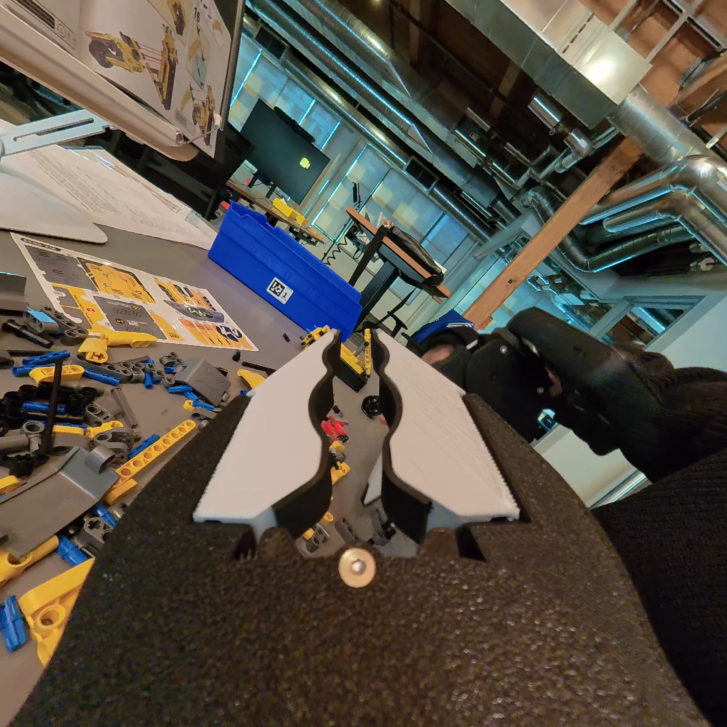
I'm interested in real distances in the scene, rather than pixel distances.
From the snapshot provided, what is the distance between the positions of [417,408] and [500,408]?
0.163 m

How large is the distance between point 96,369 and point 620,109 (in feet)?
10.245

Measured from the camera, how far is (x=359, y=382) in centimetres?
51.1

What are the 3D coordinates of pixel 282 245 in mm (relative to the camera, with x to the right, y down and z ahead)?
(-137, -199, 534)

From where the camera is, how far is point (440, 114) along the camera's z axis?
413.1cm

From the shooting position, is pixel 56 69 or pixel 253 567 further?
pixel 56 69

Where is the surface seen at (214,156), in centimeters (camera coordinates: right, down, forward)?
(-18.9, -26.1, 39.9)

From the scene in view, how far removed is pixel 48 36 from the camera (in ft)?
0.642

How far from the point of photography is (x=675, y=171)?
1.986 meters

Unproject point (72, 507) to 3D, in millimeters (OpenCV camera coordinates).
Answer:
(-123, 61, 133)

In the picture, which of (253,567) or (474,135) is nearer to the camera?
(253,567)

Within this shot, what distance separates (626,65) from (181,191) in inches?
110.96

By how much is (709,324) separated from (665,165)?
1.274 m

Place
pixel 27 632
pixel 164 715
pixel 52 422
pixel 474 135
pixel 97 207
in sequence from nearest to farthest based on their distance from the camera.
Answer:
pixel 164 715, pixel 27 632, pixel 52 422, pixel 97 207, pixel 474 135

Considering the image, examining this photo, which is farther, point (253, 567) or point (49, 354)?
point (49, 354)

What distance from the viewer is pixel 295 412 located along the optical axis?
88 mm

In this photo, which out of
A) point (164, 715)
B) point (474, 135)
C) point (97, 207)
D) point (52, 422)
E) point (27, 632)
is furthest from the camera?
point (474, 135)

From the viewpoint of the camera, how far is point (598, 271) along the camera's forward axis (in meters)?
3.594

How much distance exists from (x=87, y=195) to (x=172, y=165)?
1783 mm

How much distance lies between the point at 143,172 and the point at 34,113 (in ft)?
7.577

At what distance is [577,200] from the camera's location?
263.3 centimetres

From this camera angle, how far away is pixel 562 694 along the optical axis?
0.131 feet

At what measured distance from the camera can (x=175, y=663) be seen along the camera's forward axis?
0.136 feet
